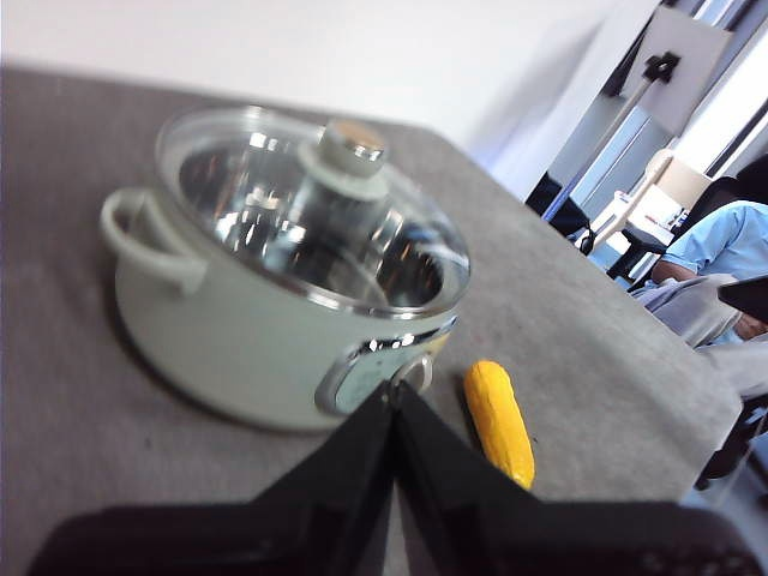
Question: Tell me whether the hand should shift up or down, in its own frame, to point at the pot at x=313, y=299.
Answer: To aim directly at the pot at x=313, y=299, the end effector must shift, in its own frame, down.

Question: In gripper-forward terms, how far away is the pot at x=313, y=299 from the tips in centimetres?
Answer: I'd say 17.4 centimetres.

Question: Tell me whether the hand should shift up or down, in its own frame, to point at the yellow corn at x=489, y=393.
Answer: For pointing at the yellow corn at x=489, y=393, the required vertical shift in the gripper's own frame is down.

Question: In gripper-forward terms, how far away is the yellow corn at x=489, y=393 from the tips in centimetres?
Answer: I'd say 33.3 centimetres.

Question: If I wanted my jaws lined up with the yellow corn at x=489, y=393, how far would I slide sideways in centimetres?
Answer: 8.7 centimetres to the right, more or less.

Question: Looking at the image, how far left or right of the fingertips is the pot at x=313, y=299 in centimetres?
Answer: For the pot at x=313, y=299: 4.5 centimetres to the left.

